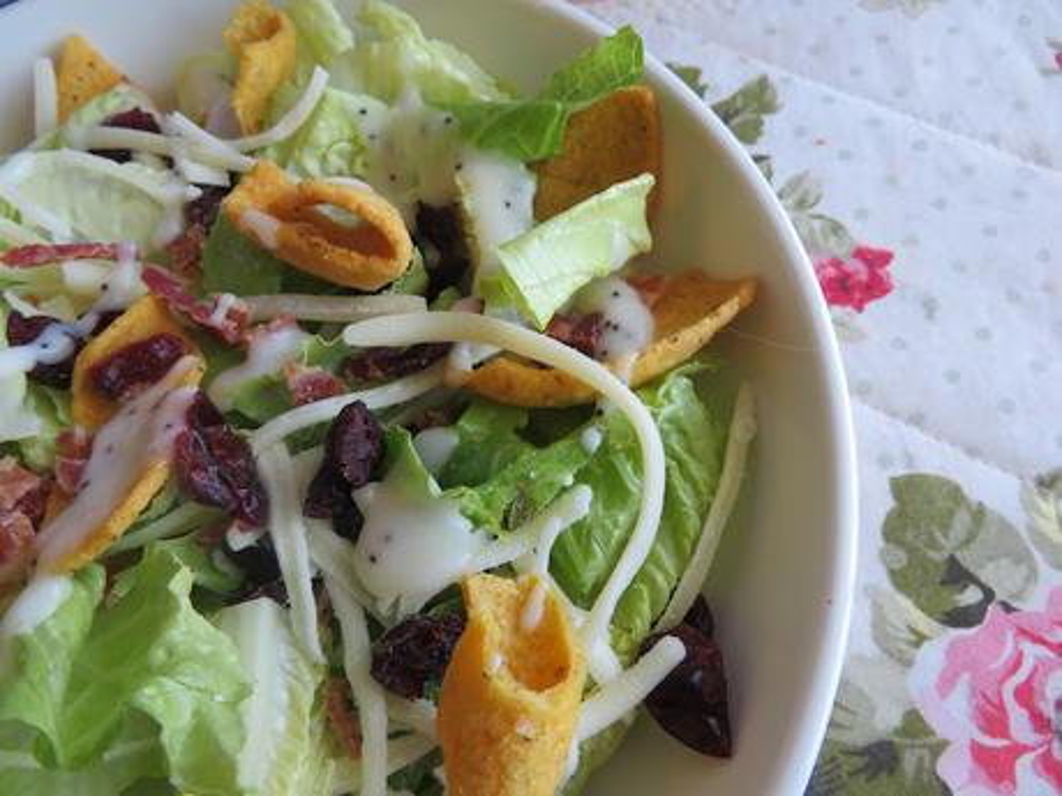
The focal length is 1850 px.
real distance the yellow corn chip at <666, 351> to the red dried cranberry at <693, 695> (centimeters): 4.3
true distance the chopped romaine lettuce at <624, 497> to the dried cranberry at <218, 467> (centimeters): 4.8
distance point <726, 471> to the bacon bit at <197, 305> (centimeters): 6.9
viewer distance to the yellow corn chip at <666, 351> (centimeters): 22.5
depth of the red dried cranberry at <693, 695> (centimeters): 20.7
